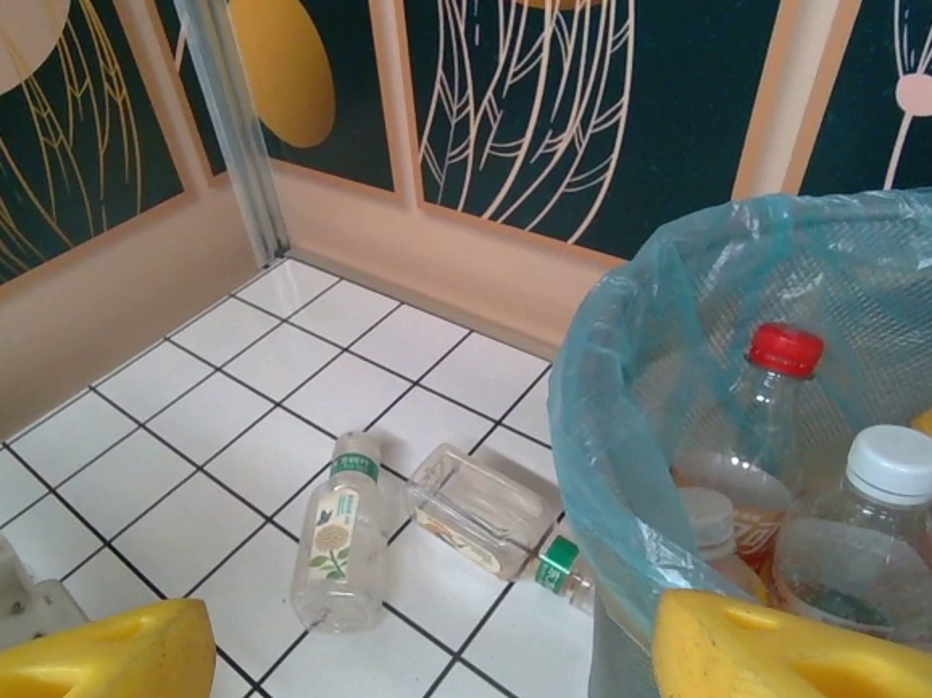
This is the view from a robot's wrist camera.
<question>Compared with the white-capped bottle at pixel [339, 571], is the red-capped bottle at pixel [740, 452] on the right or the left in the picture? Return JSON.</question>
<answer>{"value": "right"}</answer>
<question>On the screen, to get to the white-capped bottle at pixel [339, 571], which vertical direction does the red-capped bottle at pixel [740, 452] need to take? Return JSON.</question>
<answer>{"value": "down"}</answer>
